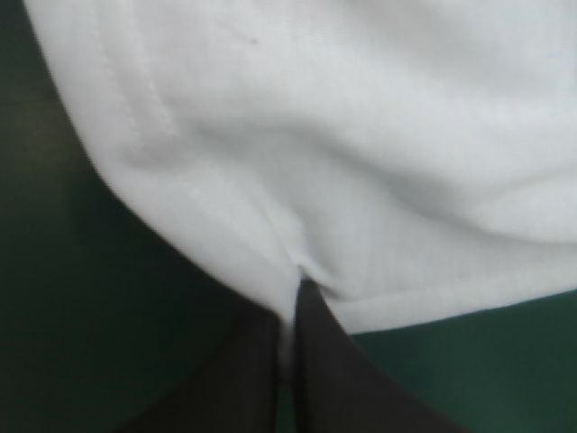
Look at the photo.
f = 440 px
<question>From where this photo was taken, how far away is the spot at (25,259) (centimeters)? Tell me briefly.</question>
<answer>10.8 centimetres, roughly.</answer>
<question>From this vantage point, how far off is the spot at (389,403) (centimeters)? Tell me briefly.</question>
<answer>Roughly 6.5 centimetres from the viewpoint.</answer>
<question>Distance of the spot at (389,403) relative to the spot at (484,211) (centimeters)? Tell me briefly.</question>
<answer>About 6.5 centimetres, straight-line.</answer>
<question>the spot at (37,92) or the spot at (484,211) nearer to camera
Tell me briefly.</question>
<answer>Looks like the spot at (37,92).</answer>
